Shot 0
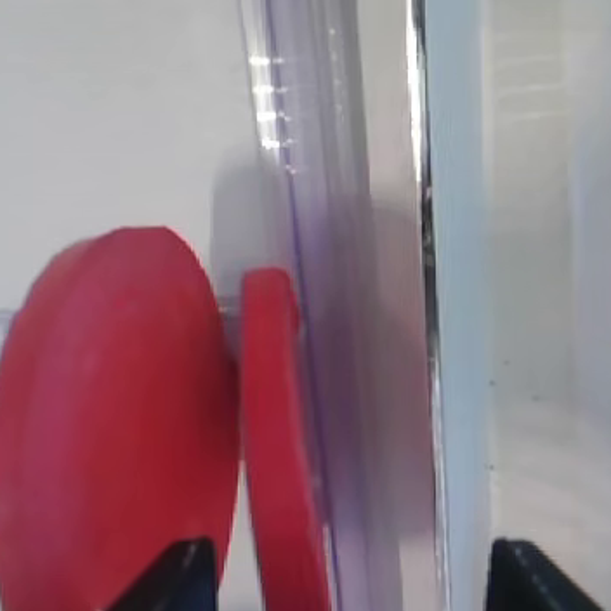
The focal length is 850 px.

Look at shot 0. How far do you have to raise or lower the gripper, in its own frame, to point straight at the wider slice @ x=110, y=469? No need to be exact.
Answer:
up 1 centimeter
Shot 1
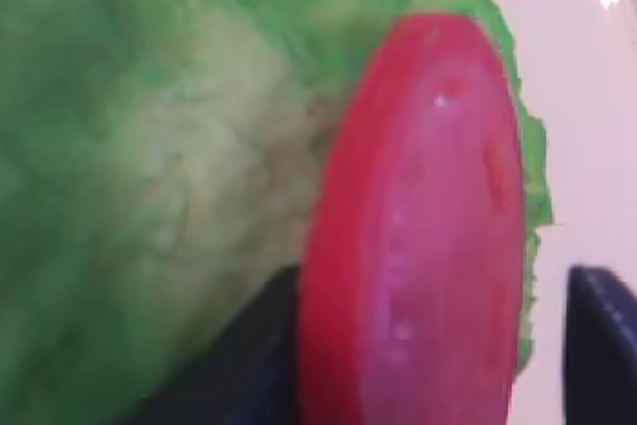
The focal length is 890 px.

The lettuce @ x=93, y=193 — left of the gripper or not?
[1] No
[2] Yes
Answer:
2
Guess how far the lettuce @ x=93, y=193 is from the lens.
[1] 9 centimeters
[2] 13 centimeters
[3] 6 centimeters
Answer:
2
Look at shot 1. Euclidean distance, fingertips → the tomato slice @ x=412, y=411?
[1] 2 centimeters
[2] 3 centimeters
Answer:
1
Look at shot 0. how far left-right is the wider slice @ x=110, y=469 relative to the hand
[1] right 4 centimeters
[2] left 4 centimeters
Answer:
2
